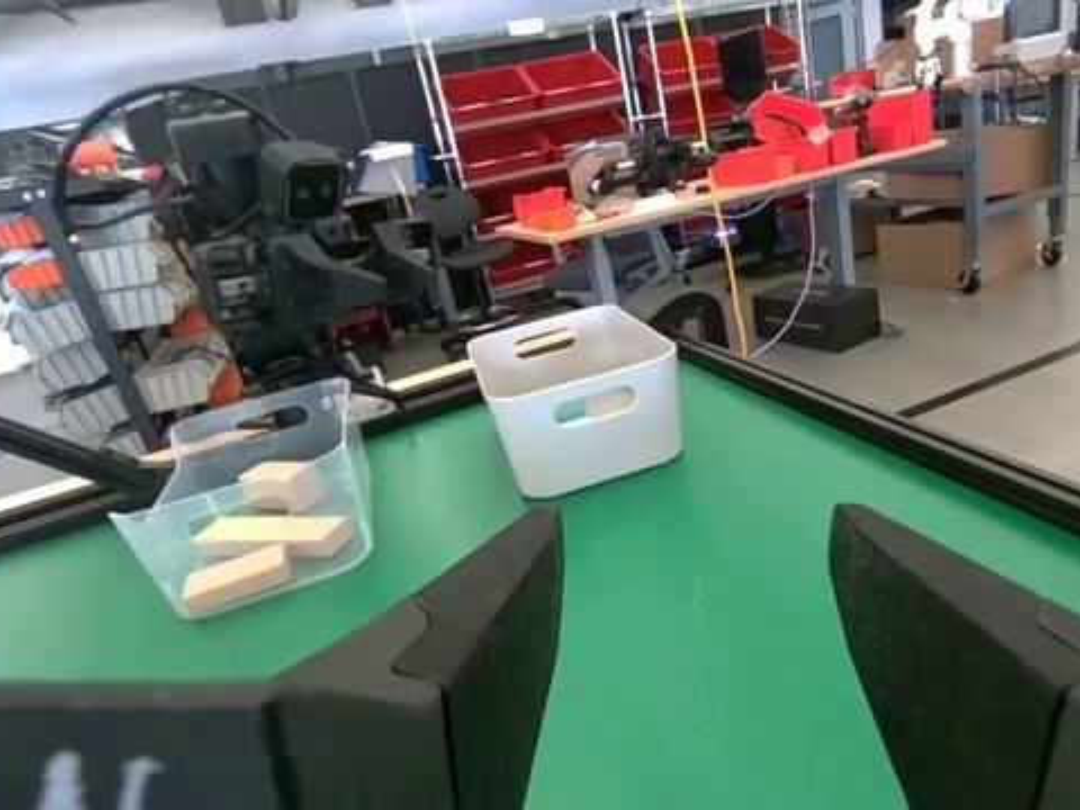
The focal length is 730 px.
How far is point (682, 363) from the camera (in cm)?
72.8
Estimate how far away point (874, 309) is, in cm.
299.8
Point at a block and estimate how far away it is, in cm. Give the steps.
Position in the image: (248, 574)
Opposite edges: (182, 600), (289, 558)
Apparent span = sqrt((289 - 182)^2 + (600 - 558)^2) = 115 px
True span: about 6.5 cm
Distance = focal length * true span / apparent span = 730 * 6.5 / 115 = 41.3 cm
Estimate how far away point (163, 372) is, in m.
2.361
